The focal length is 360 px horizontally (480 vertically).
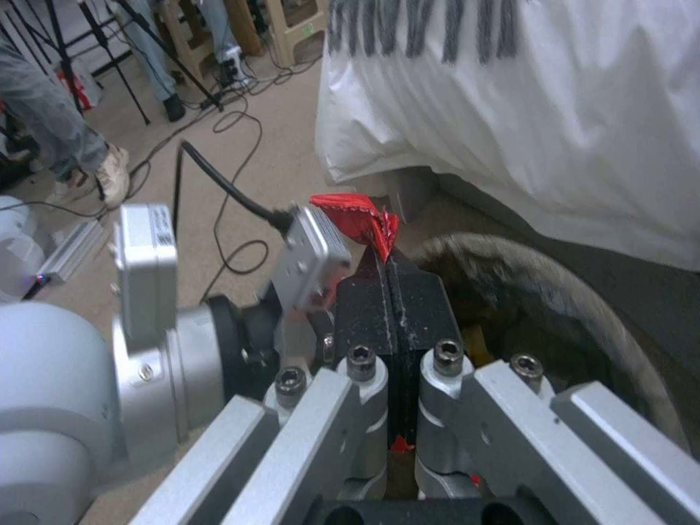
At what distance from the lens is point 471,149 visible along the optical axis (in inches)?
22.92

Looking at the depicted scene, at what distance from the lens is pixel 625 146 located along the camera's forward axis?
1.218 feet

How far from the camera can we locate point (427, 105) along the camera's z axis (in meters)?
0.618

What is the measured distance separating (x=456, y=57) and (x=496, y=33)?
0.074m

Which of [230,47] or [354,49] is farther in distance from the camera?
[230,47]

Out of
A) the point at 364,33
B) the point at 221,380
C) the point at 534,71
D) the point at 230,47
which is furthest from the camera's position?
the point at 230,47

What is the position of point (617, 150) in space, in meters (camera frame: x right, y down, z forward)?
(0.291, -0.092, 0.379)

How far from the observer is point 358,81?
2.413 feet

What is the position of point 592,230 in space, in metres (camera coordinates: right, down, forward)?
(0.320, -0.033, 0.462)

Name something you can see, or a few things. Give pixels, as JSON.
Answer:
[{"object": "red scrap", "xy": [357, 214]}]

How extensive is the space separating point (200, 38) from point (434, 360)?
7.985 feet

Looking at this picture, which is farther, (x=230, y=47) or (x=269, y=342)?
(x=230, y=47)

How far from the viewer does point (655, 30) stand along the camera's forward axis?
0.996 ft

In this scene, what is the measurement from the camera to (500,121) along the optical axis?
0.501 m

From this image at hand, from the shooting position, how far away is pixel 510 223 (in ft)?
2.750

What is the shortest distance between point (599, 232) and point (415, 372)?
475mm

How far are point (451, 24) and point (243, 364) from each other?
475mm

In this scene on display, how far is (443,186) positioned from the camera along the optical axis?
3.295ft
